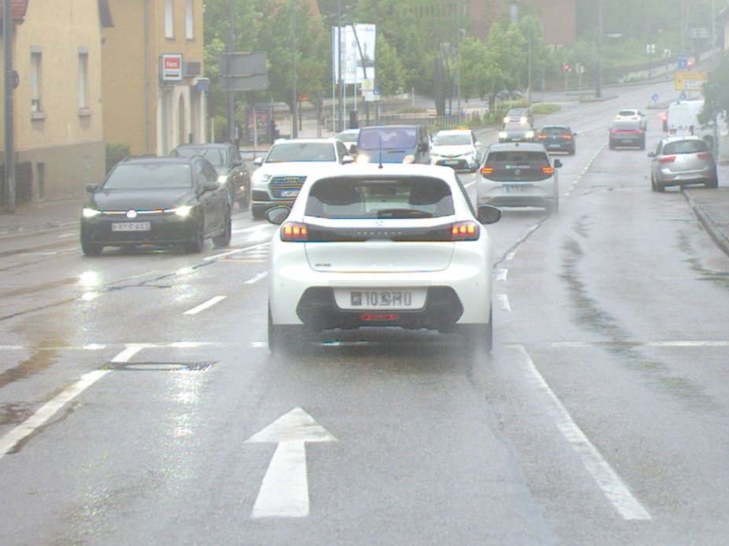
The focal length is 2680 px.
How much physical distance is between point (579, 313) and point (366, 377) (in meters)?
6.75

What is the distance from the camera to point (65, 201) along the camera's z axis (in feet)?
207

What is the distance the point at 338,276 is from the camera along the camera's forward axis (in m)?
19.1

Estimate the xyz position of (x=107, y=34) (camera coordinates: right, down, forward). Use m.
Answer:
(-6.68, -6.18, 69.91)

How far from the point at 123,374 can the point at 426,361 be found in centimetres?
244

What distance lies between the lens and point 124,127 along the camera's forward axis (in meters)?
71.7

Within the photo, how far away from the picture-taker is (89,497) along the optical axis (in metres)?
12.0

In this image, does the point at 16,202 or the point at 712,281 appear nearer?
the point at 712,281

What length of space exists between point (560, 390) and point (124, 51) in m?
55.8

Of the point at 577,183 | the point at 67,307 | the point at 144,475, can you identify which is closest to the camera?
the point at 144,475

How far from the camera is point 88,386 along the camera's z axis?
17507 millimetres

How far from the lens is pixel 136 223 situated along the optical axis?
4011 cm

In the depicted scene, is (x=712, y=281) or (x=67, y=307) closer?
(x=67, y=307)

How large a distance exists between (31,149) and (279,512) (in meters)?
52.9

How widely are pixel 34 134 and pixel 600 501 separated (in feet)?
163

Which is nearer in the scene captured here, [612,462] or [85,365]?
[612,462]

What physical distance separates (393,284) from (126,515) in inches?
311

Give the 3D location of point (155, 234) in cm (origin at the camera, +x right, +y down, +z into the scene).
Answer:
(-314, -58, 4032)

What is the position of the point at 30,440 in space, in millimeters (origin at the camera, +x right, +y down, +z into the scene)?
(-1760, 878, 14227)

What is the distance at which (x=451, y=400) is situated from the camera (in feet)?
53.5

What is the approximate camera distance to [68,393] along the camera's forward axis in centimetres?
1697

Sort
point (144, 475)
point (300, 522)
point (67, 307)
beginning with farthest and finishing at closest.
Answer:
point (67, 307), point (144, 475), point (300, 522)

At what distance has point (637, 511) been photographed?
11.3 m
